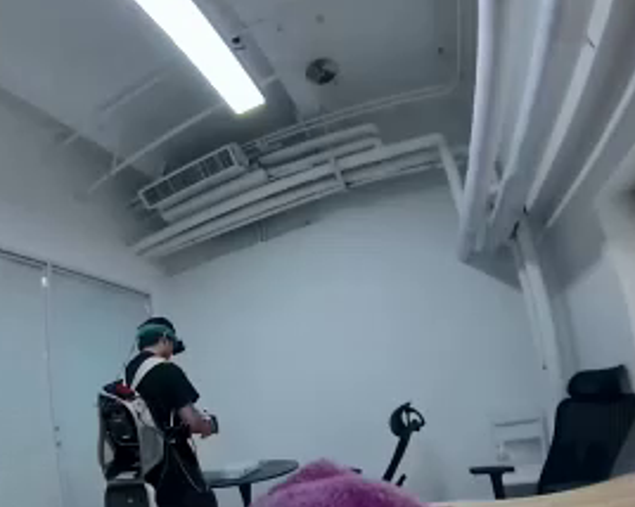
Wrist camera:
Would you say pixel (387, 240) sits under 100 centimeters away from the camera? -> No
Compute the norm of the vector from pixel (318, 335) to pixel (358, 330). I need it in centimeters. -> Approximately 31.9 centimeters
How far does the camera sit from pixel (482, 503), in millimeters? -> Approximately 796 millimeters
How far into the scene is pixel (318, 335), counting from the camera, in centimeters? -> Approximately 275.5 centimeters
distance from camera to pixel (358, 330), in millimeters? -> Approximately 2684 millimeters
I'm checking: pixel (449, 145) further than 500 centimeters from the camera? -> No
